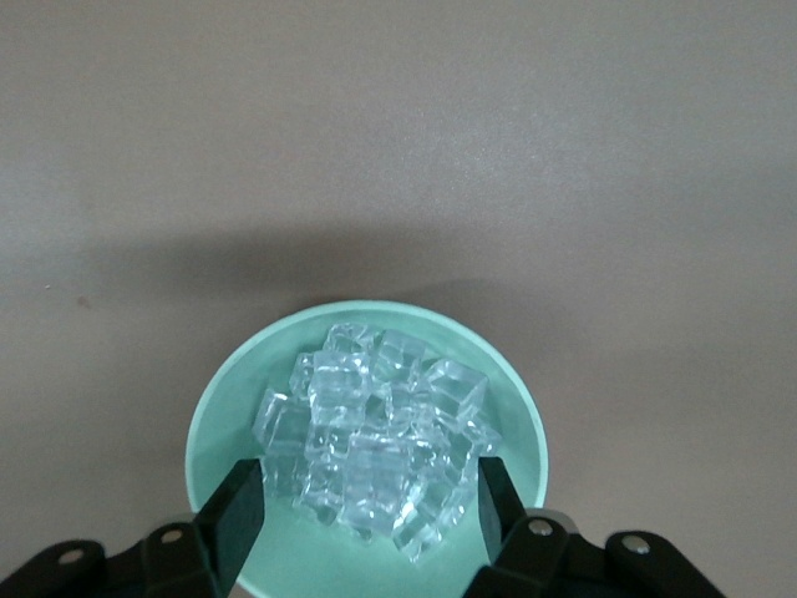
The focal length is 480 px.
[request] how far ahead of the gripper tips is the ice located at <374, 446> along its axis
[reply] The ice located at <374, 446> is 0.043 m ahead.
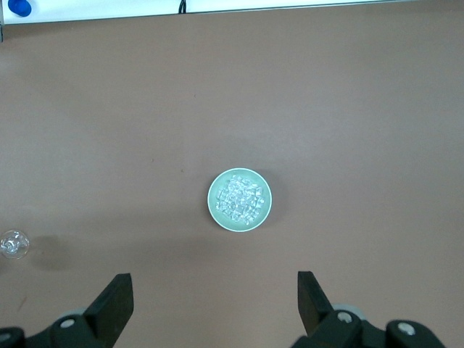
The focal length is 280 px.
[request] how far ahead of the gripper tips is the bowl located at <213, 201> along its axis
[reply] The bowl located at <213, 201> is 0.445 m ahead.
